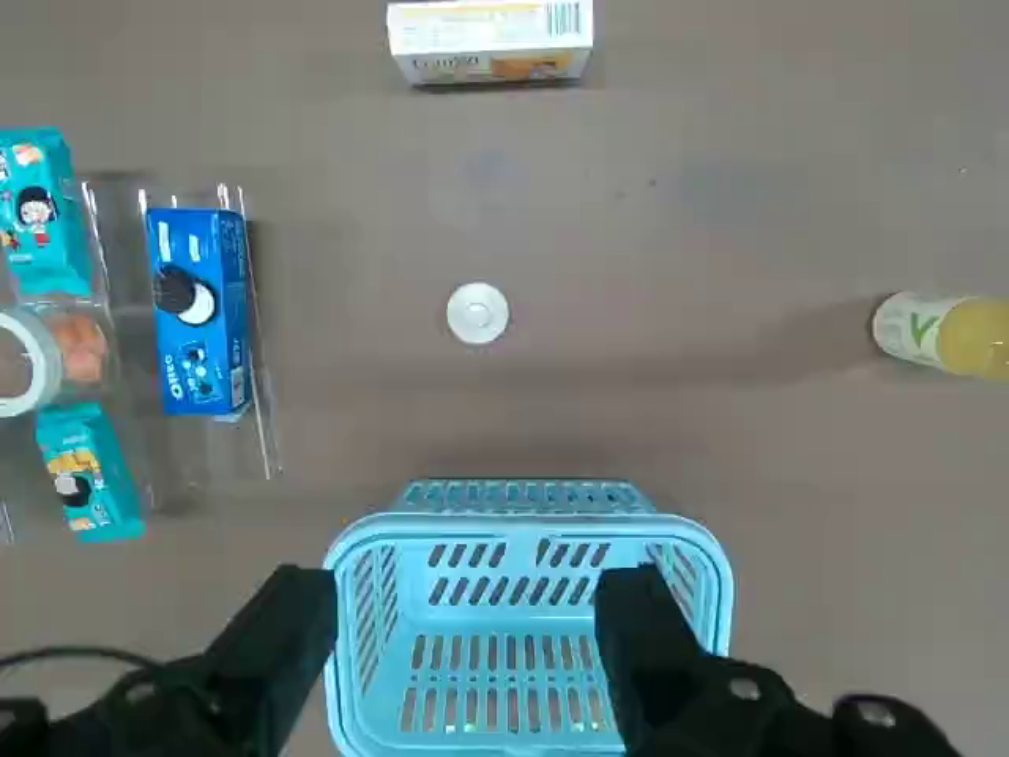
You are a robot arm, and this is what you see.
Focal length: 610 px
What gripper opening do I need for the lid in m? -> 0.062 m.
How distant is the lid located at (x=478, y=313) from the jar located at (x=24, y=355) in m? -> 0.359 m.
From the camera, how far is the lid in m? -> 0.596 m.
